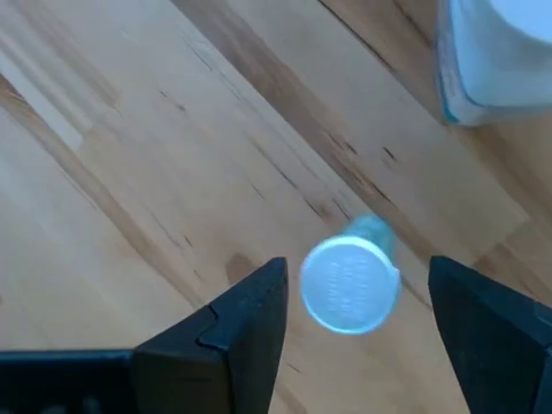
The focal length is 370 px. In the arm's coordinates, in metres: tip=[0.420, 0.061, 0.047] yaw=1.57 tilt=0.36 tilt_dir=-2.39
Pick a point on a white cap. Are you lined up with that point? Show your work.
White cap: pixel (350, 285)
Where the gripper would land: (365, 271)
Error right in the picture ≈ -0.003 m
Error up in the picture ≈ -0.002 m
Picture right, in the arm's axes = (cos(yaw), sin(yaw)) = (cos(1.57), sin(1.57)) = (0.001, 1.000)
Picture up, in the arm's axes = (-sin(yaw), cos(yaw)) = (-1.000, 0.001)
Move = error right · picture right + error up · picture up = -0.003 · (0.001, 1.000) + (-0.002) · (-1.000, 0.001) = (0.002, -0.003) m
Goal = tip + move = (0.420, 0.061) + (0.002, -0.003) = (0.422, 0.058) m
Distance to move = √(0.002² + (-0.003)²) = 0.004 m
Lined up (within 0.02 m)? 0.004 < 0.02, so yes
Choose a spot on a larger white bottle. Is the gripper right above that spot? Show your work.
Larger white bottle: pixel (529, 58)
Where the gripper would land: (365, 271)
Error right in the picture ≈ 0.036 m
Error up in the picture ≈ 0.052 m
Picture right, in the arm's axes = (cos(yaw), sin(yaw)) = (cos(1.57), sin(1.57)) = (0.001, 1.000)
Picture up, in the arm's axes = (-sin(yaw), cos(yaw)) = (-1.000, 0.001)
Move = error right · picture right + error up · picture up = 0.036 · (0.001, 1.000) + 0.052 · (-1.000, 0.001) = (-0.052, 0.036) m
Goal = tip + move = (0.420, 0.061) + (-0.052, 0.036) = (0.368, 0.097) m
Distance to move = √((-0.052)² + 0.036²) = 0.063 m
Lined up (within 0.02 m)? 0.063 ≥ 0.02, so no
